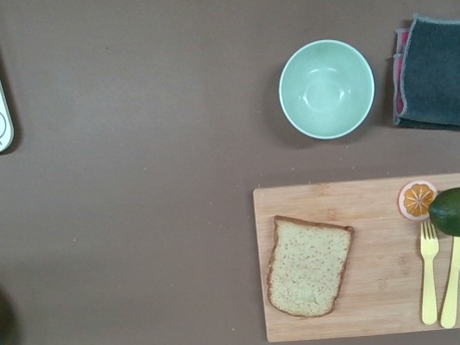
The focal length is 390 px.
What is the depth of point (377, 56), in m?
0.529
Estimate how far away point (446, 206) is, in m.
0.508
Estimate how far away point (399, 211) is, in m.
0.558
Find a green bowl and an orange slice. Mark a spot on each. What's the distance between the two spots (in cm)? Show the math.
Green bowl: pixel (326, 85), depth ≈ 52.4 cm
Orange slice: pixel (417, 195), depth ≈ 54.9 cm
Gap across the image ≈ 19.7 cm
Depth gap = 54.9 - 52.4 = 2.5 cm
Total distance = √(gap across the image² + depth gap²) = √(19.7² + 2.5²) = 19.9 cm
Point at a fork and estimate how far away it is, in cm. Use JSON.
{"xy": [429, 235], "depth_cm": 55.8}
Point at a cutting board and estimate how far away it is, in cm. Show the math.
Location: (380, 298)
Edge pixels: (368, 179), (380, 334)
Apparent size = √((380 - 368)² + (334 - 179)²) = 155 px
True size ≈ 24.0 cm
Distance = focal length · true size / apparent size = 390 · 24.0 / 155 = 60.4 cm
